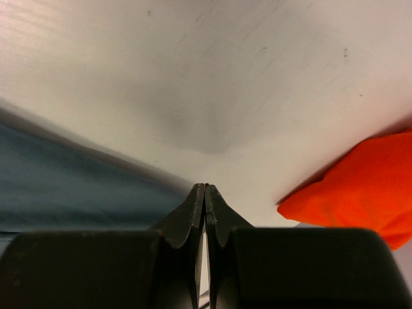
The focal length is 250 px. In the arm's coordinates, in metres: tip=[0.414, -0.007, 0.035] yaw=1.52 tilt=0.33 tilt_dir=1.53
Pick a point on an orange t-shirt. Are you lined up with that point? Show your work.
Orange t-shirt: at (360, 193)
Going straight down, the gripper lands at: (190, 154)
Gap right in the image: about 0.143 m
Gap up in the image: about -0.069 m
Image right, in the arm's axes = (cos(yaw), sin(yaw)) = (cos(1.52), sin(1.52)) = (0.051, 0.999)
Image up, in the arm's axes = (-sin(yaw), cos(yaw)) = (-0.999, 0.051)
Move = gap right * image right + gap up * image up = 0.143 * (0.051, 0.999) + (-0.069) * (-0.999, 0.051) = (0.076, 0.139) m
Goal = tip + move = (0.414, -0.007) + (0.076, 0.139) = (0.490, 0.132) m
Length of the move = sqrt(0.076^2 + 0.139^2) = 0.158 m
Lined up (within 0.02 m)? 0.158 >= 0.02, so no
